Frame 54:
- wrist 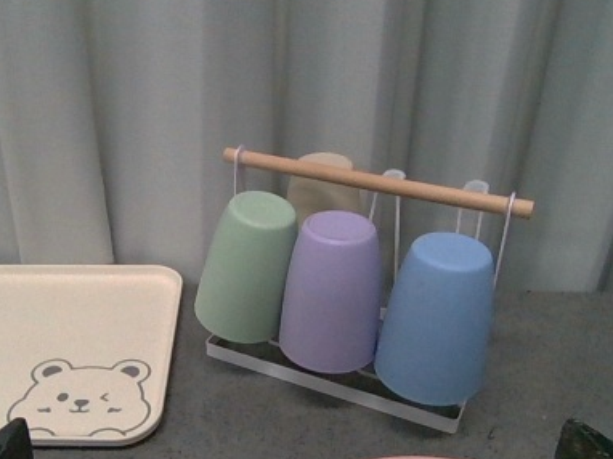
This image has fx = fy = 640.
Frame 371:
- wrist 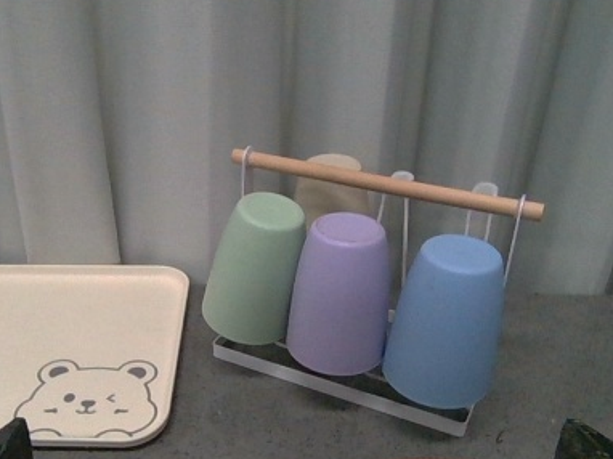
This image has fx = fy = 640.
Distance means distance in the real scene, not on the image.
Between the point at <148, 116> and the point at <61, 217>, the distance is 5.8 inches.
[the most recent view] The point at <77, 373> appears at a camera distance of 21.4 inches.
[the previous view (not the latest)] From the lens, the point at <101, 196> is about 26.1 inches away.
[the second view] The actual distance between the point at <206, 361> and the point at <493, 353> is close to 10.1 inches.
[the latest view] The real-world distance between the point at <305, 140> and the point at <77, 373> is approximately 12.6 inches.
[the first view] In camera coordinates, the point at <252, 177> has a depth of 23.6 inches.
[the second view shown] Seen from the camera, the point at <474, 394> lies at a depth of 18.1 inches.
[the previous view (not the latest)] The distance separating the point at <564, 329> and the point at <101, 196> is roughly 19.4 inches.
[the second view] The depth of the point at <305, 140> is 26.3 inches.
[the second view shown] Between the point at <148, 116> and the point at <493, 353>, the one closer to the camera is the point at <493, 353>.
